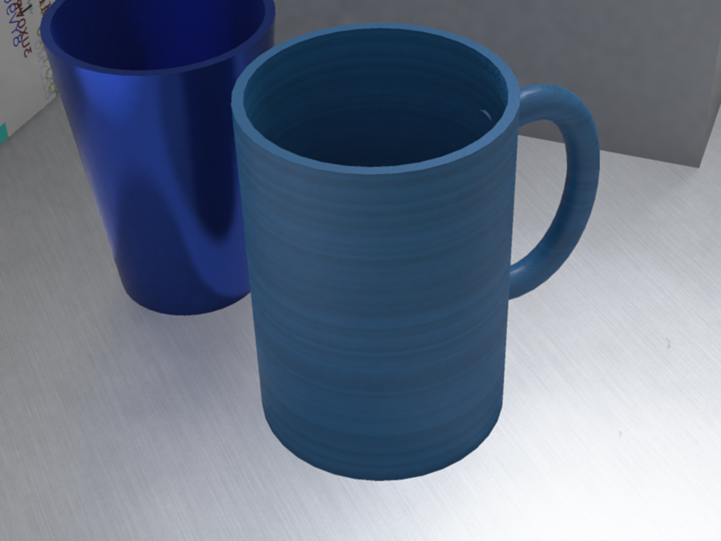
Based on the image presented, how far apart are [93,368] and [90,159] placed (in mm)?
67

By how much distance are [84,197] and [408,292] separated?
0.196 m

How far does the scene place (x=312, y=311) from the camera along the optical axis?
34.3 cm

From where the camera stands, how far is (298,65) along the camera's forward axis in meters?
0.365

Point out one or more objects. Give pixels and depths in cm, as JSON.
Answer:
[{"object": "mug", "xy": [391, 244], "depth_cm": 32.4}]

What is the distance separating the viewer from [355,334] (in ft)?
1.125

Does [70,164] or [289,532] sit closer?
[289,532]

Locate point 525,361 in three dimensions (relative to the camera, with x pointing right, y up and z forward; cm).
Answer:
(5.2, -2.9, 41.4)

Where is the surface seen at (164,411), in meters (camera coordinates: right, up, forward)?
(-0.060, -0.043, 0.402)

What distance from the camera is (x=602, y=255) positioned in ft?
1.493

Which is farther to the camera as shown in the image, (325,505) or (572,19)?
(572,19)

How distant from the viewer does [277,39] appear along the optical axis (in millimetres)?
530

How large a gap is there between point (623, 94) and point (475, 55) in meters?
0.147

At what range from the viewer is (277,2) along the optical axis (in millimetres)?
519

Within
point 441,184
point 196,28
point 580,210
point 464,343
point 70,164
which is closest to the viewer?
point 441,184

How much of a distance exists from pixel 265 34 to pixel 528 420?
0.138 meters

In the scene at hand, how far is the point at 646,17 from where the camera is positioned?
466 millimetres

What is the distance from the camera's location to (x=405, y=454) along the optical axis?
1.217 feet
